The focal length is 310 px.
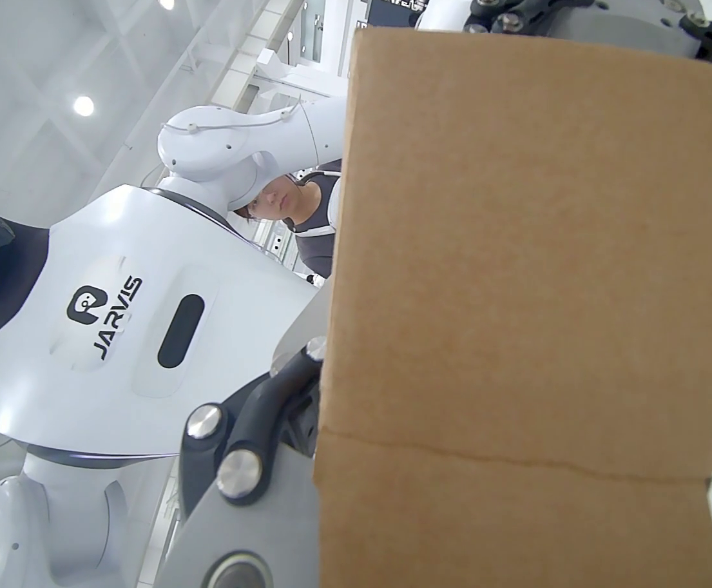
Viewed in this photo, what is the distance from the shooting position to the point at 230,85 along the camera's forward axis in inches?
183.28

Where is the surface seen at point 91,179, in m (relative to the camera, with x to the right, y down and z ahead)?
(-3.249, -1.385, 3.578)

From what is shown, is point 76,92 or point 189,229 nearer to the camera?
point 189,229

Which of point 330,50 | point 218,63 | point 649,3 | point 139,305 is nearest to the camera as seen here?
point 649,3

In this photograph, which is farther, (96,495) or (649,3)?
(96,495)

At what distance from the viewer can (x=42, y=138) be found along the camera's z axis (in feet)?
9.81

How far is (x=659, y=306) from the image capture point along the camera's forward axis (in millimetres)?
51

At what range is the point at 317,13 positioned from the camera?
16.606 ft

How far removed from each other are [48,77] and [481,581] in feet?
15.94

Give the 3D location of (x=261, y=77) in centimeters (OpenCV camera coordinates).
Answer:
(-168.4, -376.8, 496.2)

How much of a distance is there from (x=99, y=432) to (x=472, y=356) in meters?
0.35

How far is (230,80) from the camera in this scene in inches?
183.25

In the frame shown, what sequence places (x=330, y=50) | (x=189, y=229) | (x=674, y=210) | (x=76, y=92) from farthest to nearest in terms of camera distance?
(x=330, y=50)
(x=76, y=92)
(x=189, y=229)
(x=674, y=210)

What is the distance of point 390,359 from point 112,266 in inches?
12.57

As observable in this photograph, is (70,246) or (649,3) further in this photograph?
(70,246)

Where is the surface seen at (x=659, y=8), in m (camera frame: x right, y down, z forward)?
(0.109, -0.101, 0.083)

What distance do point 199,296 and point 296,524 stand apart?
0.30 metres

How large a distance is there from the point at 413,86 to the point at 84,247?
0.36 metres

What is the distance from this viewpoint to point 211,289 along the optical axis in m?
0.32

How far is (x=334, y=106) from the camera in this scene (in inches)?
16.81

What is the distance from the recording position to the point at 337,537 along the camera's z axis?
0.05 metres

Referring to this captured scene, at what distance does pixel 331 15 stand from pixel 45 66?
4.58 meters

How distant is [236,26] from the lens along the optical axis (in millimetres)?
4506
